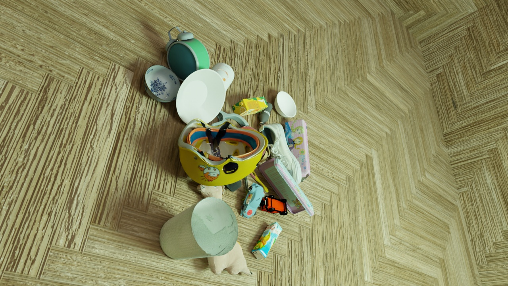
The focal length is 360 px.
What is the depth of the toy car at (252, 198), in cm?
110.5
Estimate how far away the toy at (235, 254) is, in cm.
100.9
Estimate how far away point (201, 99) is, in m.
1.060
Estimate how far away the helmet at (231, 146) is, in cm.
99.9
